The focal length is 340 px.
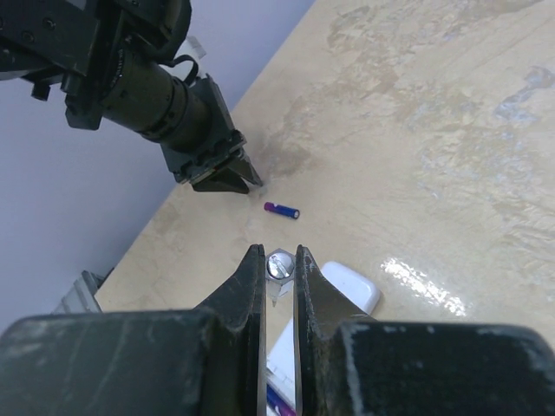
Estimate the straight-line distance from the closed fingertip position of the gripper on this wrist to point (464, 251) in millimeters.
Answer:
175

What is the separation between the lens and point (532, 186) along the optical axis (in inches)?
9.92

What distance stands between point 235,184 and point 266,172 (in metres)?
0.049

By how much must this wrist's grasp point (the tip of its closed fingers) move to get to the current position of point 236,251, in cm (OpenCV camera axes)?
(-5.1, 2.4, 22.6)

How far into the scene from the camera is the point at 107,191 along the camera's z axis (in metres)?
0.467

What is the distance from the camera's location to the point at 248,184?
41.3 cm

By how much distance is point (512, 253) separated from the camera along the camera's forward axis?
0.787 ft

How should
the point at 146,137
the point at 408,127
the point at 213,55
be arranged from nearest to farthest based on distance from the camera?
the point at 146,137
the point at 408,127
the point at 213,55

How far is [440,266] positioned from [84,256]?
18.54 inches

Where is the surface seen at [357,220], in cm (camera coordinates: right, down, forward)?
(6.7, 0.7, 31.5)

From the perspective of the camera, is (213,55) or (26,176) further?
(213,55)

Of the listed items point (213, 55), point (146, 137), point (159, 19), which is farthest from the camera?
point (213, 55)

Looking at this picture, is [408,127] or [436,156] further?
[408,127]

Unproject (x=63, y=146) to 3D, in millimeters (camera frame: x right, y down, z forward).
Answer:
(-269, -81, 412)

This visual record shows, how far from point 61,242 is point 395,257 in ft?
1.434

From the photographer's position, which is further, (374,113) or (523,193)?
(374,113)

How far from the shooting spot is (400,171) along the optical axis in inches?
12.41

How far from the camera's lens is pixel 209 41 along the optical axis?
18.34 inches

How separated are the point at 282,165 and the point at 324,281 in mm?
306

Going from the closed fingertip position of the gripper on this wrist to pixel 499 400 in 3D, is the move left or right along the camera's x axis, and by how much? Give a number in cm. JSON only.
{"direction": "right", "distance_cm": 2.0}

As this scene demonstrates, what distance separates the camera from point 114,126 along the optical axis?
43.6 cm

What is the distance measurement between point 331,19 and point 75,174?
0.404 meters

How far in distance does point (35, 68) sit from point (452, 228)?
0.976ft

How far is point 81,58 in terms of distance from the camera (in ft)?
0.654

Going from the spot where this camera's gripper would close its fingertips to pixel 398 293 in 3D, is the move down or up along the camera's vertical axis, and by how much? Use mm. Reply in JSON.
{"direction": "down", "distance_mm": 45}

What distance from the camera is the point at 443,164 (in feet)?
0.972

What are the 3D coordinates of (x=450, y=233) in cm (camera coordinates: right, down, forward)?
(13.1, 1.6, 26.8)
